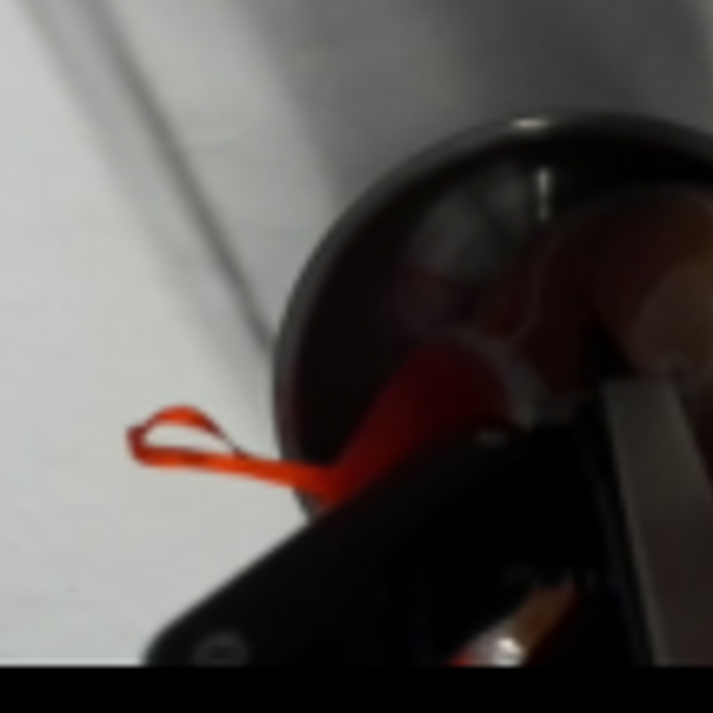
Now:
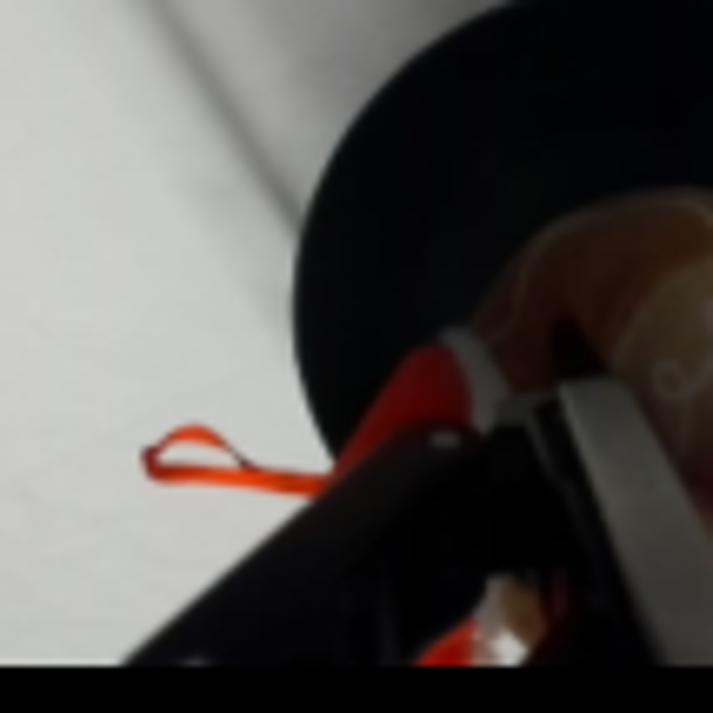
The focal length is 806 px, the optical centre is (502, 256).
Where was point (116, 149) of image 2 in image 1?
out of view
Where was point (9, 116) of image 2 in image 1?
out of view
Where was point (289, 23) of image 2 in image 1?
out of view
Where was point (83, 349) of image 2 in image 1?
out of view
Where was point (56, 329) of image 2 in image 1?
out of view
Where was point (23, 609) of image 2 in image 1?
out of view
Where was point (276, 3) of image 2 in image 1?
out of view
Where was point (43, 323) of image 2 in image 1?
out of view
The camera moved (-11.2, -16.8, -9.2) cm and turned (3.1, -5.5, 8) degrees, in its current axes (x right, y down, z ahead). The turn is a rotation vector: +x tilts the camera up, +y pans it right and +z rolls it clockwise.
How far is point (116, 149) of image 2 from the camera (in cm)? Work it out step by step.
Same point in image 1: out of view, so can't triangulate
Depth ~ 26.9 cm
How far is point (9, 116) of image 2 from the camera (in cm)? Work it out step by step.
Same point in image 1: out of view, so can't triangulate
Depth ~ 26.8 cm
